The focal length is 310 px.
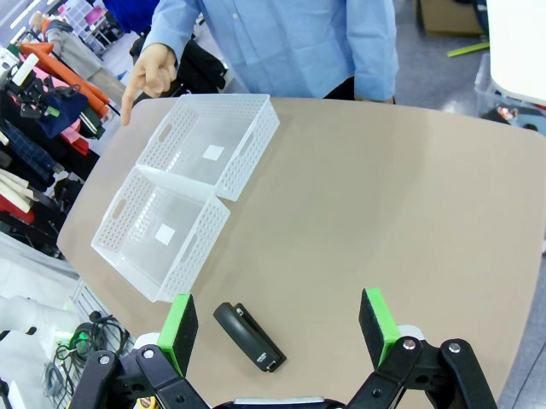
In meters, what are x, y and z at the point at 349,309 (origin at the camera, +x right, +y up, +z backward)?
(0.103, -0.136, -0.399)

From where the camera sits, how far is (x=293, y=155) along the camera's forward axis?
1.849ft

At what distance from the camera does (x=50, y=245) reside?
221.3 centimetres

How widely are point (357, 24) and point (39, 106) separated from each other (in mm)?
730

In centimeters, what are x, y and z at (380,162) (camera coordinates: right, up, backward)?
(17.2, 7.7, -47.7)

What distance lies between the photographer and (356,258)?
427 millimetres

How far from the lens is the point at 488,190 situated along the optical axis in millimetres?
373

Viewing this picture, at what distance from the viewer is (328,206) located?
1.590ft

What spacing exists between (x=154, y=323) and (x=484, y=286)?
1.819ft

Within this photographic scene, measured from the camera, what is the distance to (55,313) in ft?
2.54

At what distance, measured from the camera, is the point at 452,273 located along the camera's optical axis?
0.35 m

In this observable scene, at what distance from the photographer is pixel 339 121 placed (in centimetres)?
55.0

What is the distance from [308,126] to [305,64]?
130 millimetres

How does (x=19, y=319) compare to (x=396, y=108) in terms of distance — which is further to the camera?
(x=19, y=319)

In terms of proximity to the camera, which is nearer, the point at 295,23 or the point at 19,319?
the point at 295,23

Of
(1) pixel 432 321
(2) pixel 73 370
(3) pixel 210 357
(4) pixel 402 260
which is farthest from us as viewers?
(2) pixel 73 370

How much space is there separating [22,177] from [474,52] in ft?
9.99
